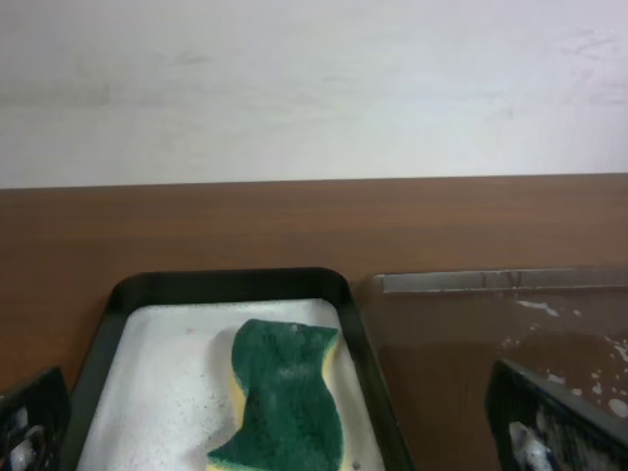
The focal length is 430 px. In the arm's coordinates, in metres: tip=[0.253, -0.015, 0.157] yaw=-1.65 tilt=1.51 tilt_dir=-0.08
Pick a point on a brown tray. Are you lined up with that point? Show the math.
Brown tray: pixel (555, 319)
Spot straight below the gripper: below the image
Offset right in the image ≈ 0.244 m
Offset up in the image ≈ 0.219 m
Image right, in the arm's axes = (cos(yaw), sin(yaw)) = (cos(-1.65), sin(-1.65)) = (-0.079, -0.997)
Image up, in the arm's axes = (-sin(yaw), cos(yaw)) = (0.997, -0.079)
Move = offset right × image right + offset up × image up = 0.244 × (-0.079, -0.997) + 0.219 × (0.997, -0.079) = (0.199, -0.261) m
Target = tip + move = (0.253, -0.015) + (0.199, -0.261) = (0.452, -0.276) m
Distance to move = √(0.199² + (-0.261)²) = 0.328 m
Lined up (within 0.02 m)? 0.328 ≥ 0.02, so no
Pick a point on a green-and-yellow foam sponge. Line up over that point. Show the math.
Green-and-yellow foam sponge: pixel (289, 436)
Spot straight below the gripper: below the image
Offset right in the image ≈ 0.009 m
Offset up in the image ≈ 0.082 m
Image right, in the arm's axes = (cos(yaw), sin(yaw)) = (cos(-1.65), sin(-1.65)) = (-0.079, -0.997)
Image up, in the arm's axes = (-sin(yaw), cos(yaw)) = (0.997, -0.079)
Move = offset right × image right + offset up × image up = 0.009 × (-0.079, -0.997) + 0.082 × (0.997, -0.079) = (0.081, -0.015) m
Target = tip + move = (0.253, -0.015) + (0.081, -0.015) = (0.334, -0.030) m
Distance to move = √(0.081² + (-0.015)²) = 0.082 m
Lined up already (within 0.02 m)? 0.082 ≥ 0.02, so no
